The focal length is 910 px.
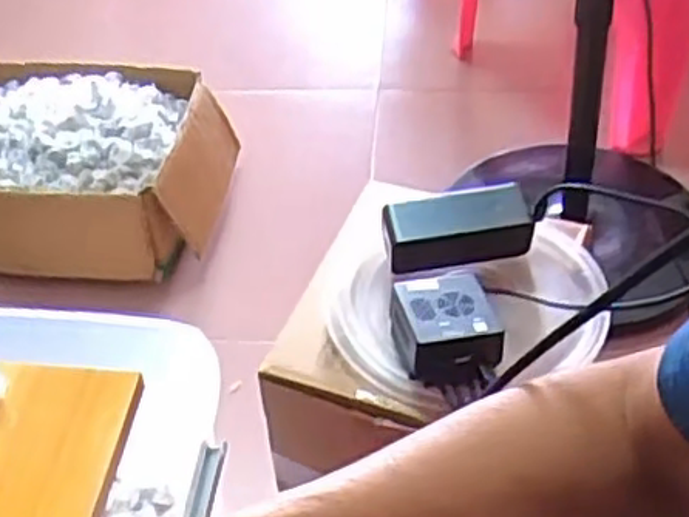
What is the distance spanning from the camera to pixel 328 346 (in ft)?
2.580

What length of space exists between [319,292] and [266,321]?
36.9 centimetres

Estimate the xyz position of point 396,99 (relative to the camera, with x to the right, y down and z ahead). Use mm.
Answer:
(83, -256, 1465)

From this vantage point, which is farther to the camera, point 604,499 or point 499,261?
point 499,261

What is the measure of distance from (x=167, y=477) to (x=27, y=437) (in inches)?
18.86

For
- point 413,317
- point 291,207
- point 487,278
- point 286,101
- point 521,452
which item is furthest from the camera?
point 286,101

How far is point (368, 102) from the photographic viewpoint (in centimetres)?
146.9

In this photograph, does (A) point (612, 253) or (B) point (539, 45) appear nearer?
(A) point (612, 253)

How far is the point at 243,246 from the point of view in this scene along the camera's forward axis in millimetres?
1236

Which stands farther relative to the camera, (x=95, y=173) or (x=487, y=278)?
(x=95, y=173)

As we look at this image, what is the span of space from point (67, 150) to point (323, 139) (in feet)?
1.300

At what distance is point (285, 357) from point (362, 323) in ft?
0.242

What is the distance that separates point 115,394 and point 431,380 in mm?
276

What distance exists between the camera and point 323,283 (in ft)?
2.747

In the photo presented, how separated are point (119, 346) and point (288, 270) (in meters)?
0.359

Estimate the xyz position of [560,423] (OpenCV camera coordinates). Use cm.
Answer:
(9.4, 7.3, 41.1)

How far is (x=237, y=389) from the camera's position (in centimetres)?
111.9

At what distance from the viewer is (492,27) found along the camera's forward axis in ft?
5.869

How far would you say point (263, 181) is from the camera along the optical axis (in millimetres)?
1304

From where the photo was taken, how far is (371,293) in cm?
82.0

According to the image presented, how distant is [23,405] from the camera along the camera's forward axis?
541 mm

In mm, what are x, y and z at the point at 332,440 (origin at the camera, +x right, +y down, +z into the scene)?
(-10, 154, 780)

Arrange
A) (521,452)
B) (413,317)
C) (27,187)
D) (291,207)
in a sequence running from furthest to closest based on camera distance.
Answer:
(291,207)
(27,187)
(413,317)
(521,452)
